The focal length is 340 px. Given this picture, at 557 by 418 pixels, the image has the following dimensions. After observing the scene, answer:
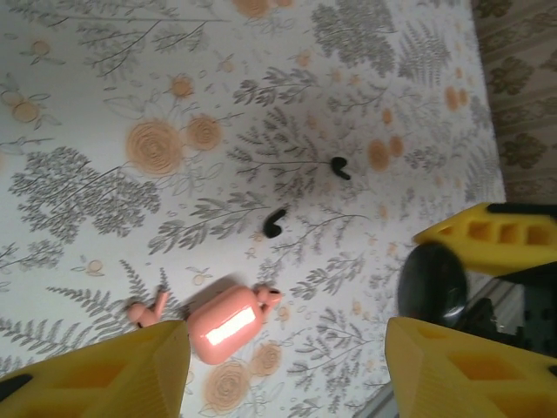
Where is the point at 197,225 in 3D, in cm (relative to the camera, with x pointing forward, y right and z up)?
(26.4, -6.6, -1.2)

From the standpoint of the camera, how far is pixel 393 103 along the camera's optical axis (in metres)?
0.431

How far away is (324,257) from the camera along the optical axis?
342 millimetres

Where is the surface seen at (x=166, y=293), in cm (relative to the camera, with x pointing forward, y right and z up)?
(24.1, -8.2, -6.0)

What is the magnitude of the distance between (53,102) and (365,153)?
301 millimetres

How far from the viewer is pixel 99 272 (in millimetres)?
222

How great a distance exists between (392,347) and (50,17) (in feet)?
0.877

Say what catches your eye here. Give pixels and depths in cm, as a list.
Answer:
- pink earbud (148, 316): 22.8 cm
- closed salmon-pink charging case (224, 322): 25.0 cm
- floral table (105, 104): 23.0 cm

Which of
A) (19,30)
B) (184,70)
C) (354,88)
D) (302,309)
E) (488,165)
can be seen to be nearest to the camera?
(19,30)

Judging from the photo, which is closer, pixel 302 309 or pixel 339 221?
pixel 302 309

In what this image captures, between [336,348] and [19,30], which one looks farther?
[336,348]

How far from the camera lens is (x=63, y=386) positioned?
0.208ft

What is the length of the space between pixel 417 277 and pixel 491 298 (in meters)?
0.513

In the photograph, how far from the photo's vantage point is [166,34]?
25.8 cm

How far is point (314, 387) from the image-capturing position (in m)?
0.325

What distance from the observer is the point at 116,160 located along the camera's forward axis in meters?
0.232

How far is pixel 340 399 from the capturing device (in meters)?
0.344

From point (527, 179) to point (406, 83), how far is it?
1.229 ft
